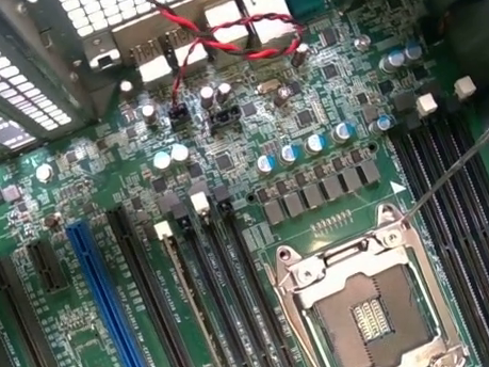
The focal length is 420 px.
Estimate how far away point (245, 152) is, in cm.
20.8
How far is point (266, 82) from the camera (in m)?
0.206
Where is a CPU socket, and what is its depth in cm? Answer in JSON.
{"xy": [371, 317], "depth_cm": 21.1}
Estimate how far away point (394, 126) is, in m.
0.204
